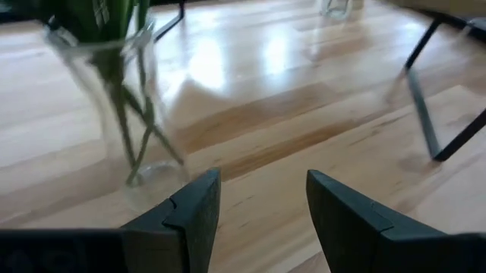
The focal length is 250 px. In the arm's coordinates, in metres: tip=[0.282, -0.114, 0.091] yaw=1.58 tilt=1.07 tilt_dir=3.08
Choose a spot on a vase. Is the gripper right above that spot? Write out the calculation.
Vase: pixel (112, 67)
Spot straight below the gripper: (241, 250)
Error right in the image ≈ -0.076 m
Error up in the image ≈ 0.044 m
Image right, in the arm's axes = (cos(yaw), sin(yaw)) = (cos(1.58), sin(1.58)) = (-0.009, 1.000)
Image up, in the arm's axes = (-sin(yaw), cos(yaw)) = (-1.000, -0.009)
Move = error right × image right + error up × image up = -0.076 × (-0.009, 1.000) + 0.044 × (-1.000, -0.009) = (-0.043, -0.076) m
Goal = tip + move = (0.282, -0.114) + (-0.043, -0.076) = (0.239, -0.190) m
Distance to move = √((-0.043)² + (-0.076)²) = 0.087 m
Lined up (within 0.02 m)? 0.087 ≥ 0.02, so no
